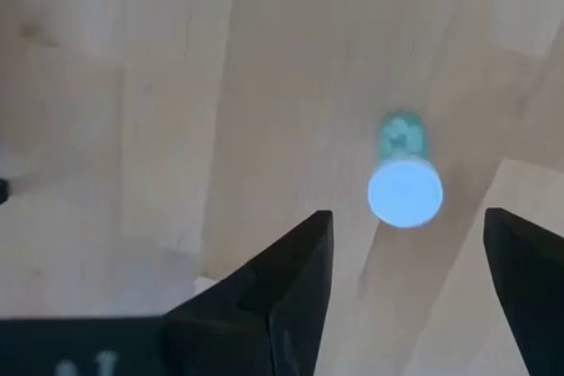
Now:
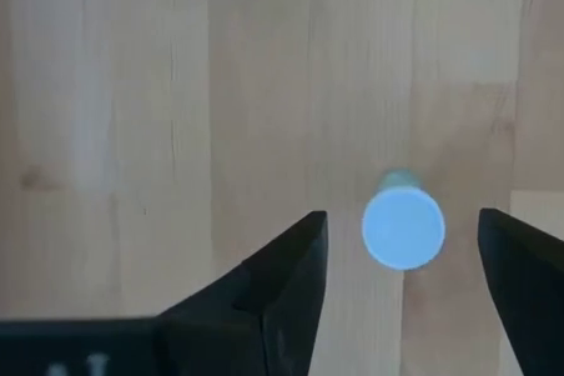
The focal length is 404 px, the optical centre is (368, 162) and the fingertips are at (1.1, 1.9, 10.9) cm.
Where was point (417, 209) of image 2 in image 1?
[421, 184]
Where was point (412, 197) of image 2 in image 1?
[417, 171]
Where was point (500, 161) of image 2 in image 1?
[504, 128]
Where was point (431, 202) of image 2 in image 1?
[433, 176]
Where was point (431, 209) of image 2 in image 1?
[433, 182]
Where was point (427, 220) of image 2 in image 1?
[428, 191]
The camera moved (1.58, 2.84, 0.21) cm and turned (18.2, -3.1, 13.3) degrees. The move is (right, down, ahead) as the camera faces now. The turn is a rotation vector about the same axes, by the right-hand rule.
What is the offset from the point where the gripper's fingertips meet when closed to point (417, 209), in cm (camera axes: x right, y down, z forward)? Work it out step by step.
Same point in image 1: (421, 184)
Lens distortion: small
Without the rotation = (421, 184) rotated by (-18.2, 3.1, -13.3) degrees = (467, 302)
Parallax in y = 302 − 209 = 93 px
Pixels from centre = 302 − 162 = 140 px
Depth = (focal length × move down − pixels from centre × move ahead) / parallax = (404 × 2.84 − 140 × 0.21) / 93 = (1147.36 − 29.4) / 93 = 1117.96 / 93 = 12.0 cm
Right of the camera = (x − centre x) × depth / focal length = (417 − 368) × 12.0 / 404 = 1.5 cm
Down from the camera = (y − centre y) × depth / focal length = (209 − 162) × 12.0 / 404 = 1.4 cm
From the fingertips = (right, down, depth) − fingertips = (1.5, 1.4, 12.0) − (1.1, 1.9, 10.9) = (0.4, -0.5, 1.1) cm
Between the fingers? maybe
